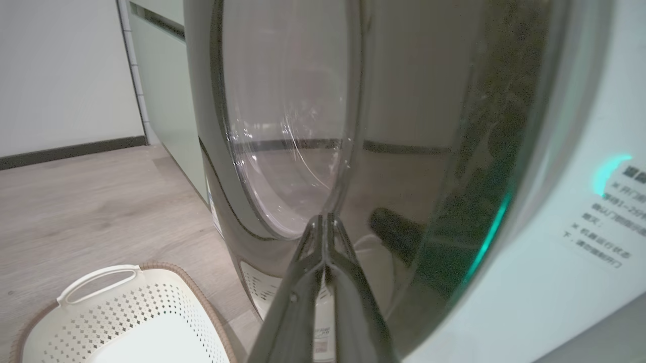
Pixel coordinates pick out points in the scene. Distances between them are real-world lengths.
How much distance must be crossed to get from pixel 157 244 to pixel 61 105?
2.248ft

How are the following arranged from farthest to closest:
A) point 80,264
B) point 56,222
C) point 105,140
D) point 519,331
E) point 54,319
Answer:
1. point 105,140
2. point 56,222
3. point 80,264
4. point 54,319
5. point 519,331

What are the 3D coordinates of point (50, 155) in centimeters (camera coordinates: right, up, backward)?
(-102.2, 10.3, -86.2)

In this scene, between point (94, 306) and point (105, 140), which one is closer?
point (94, 306)

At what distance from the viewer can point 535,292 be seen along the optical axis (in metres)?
0.14

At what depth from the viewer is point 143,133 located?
3.489ft

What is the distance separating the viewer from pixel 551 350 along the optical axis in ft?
0.50

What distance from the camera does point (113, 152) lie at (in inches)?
36.76

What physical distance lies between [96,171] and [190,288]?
0.72 meters

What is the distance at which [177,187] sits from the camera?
86.2cm

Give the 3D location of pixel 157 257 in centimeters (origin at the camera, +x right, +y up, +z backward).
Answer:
(-43.2, -19.4, -62.7)

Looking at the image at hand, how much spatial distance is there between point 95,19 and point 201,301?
41.53 inches

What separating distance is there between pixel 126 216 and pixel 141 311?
1.202ft

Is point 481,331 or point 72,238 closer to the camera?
point 481,331

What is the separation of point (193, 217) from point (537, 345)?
81.5 centimetres

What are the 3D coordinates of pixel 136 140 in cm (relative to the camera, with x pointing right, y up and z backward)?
(-81.5, 18.4, -104.2)

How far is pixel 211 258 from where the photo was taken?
25.96 inches

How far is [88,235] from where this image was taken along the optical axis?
2.074ft

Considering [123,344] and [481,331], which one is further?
[123,344]

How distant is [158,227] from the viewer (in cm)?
70.6

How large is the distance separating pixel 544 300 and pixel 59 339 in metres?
0.65

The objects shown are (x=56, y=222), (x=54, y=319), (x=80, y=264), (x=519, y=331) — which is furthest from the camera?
(x=56, y=222)

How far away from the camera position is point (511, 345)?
6.44 inches
